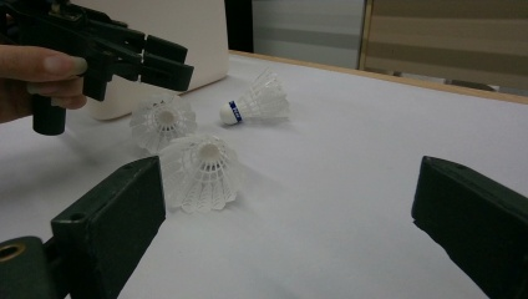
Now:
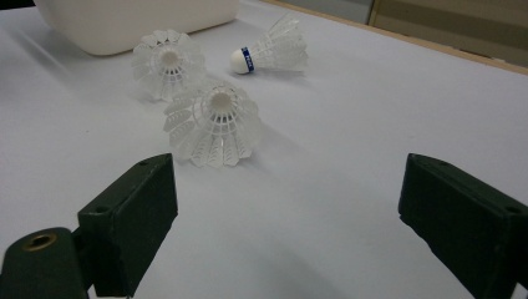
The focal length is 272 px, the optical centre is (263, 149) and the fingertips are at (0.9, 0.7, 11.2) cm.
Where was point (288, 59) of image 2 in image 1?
[271, 107]
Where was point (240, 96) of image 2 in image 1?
[225, 145]
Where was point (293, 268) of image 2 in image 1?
out of view
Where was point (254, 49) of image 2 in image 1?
[240, 101]
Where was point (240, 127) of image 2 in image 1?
[227, 174]
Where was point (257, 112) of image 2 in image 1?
[237, 159]
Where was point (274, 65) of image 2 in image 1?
[260, 114]
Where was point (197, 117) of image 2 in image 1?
[187, 167]
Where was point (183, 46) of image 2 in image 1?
[176, 106]
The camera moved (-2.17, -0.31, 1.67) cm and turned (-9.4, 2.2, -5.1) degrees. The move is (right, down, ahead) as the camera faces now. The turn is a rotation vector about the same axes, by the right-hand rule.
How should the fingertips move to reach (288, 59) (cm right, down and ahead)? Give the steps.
Same point in image 1: (271, 107)
Lens distortion: small
Corrected for the turn = (271, 107) rotated by (9.4, -2.2, 5.1) degrees = (267, 60)
Parallax in x = 267 − 288 = -21 px
Pixels from centre = 267 − 263 = 4 px
Depth = (focal length × move right − pixels from centre × move ahead) ÷ parallax = (272 × (-2.17) − 4 × 1.67) ÷ (-21) = (-590.24 − 6.68) ÷ (-21) = -596.92 ÷ (-21) = 28.4 cm
Right of the camera = (x − centre x) × depth ÷ focal length = (288 − 263) × 28.4 ÷ 272 = 2.6 cm
Down from the camera = (y − centre y) × depth ÷ focal length = (59 − 149) × 28.4 ÷ 272 = -9.4 cm
From the fingertips = (right, down, depth) − fingertips = (2.6, -9.4, 28.4) − (0.9, 0.7, 11.2) = (1.7, -10.1, 17.2) cm
Between the fingers? no
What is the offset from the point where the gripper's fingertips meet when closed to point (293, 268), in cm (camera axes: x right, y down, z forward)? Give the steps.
Same point in image 1: out of view, so can't triangulate
Depth by eye ≈ 13.9 cm
Right of the camera = (x − centre x) × depth ÷ focal length = (293 − 263) × 13.9 ÷ 272 = 1.5 cm
Down from the camera = (y − centre y) × depth ÷ focal length = (268 − 149) × 13.9 ÷ 272 = 6.1 cm
From the fingertips = (right, down, depth) − fingertips = (1.5, 6.1, 13.9) − (0.9, 0.7, 11.2) = (0.6, 5.4, 2.7) cm
Between the fingers? no
